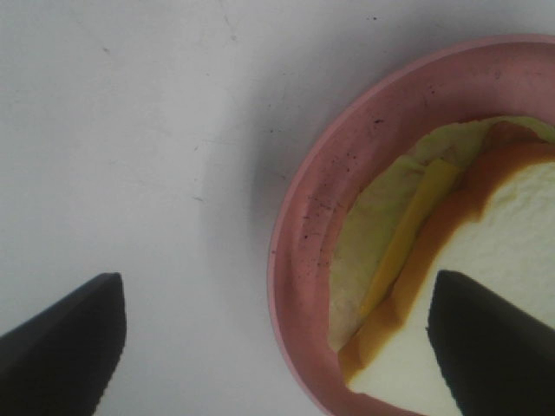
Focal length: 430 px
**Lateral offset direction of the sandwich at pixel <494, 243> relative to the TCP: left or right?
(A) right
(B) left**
A

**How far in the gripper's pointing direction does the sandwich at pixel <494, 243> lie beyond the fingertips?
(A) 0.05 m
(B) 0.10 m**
A

